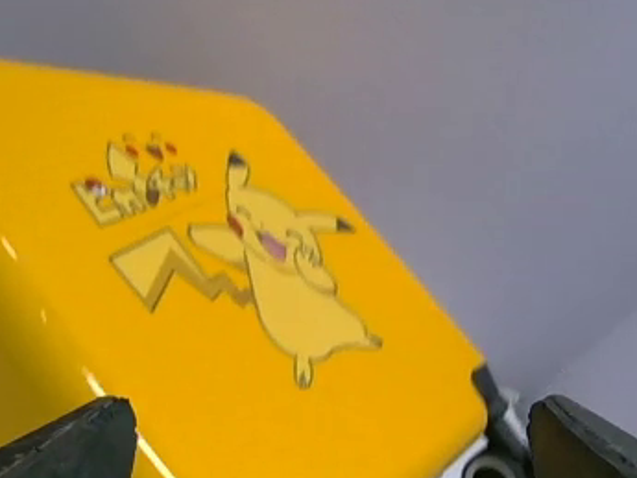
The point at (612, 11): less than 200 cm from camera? yes
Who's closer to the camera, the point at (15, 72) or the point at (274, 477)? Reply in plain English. Looks like the point at (274, 477).
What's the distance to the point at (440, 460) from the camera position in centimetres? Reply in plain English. Its depth is about 46.6 cm.
